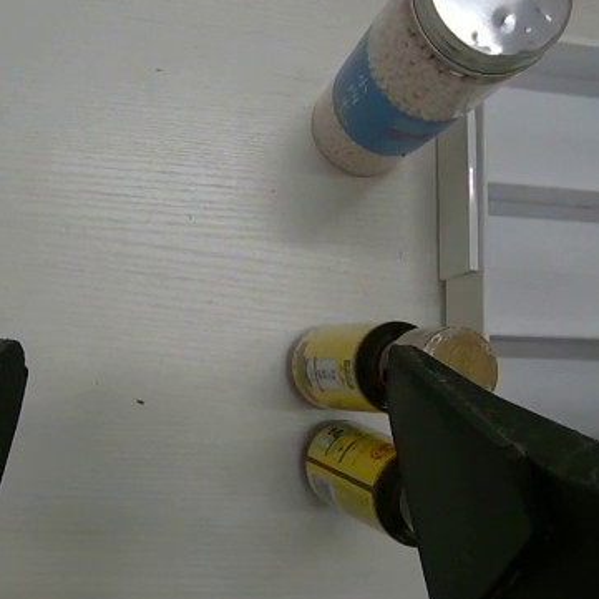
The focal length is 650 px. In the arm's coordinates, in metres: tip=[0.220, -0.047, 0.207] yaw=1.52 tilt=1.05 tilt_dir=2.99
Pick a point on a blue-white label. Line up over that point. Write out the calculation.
Blue-white label: pixel (390, 133)
Going straight down, the gripper lands at: (150, 374)
Offset right in the picture ~ 0.106 m
Offset up in the picture ~ 0.112 m
Picture right, in the arm's axes = (cos(yaw), sin(yaw)) = (cos(1.52), sin(1.52)) = (0.051, 0.999)
Picture up, in the arm's axes = (-sin(yaw), cos(yaw)) = (-0.999, 0.051)
Move = offset right * picture right + offset up * picture up = 0.106 * (0.051, 0.999) + 0.112 * (-0.999, 0.051) = (-0.106, 0.112) m
Target = tip + move = (0.220, -0.047) + (-0.106, 0.112) = (0.114, 0.065) m
Distance to move = sqrt((-0.106)**2 + 0.112**2) = 0.154 m
Lined up to begin with (within 0.02 m)? 0.154 >= 0.02, so no
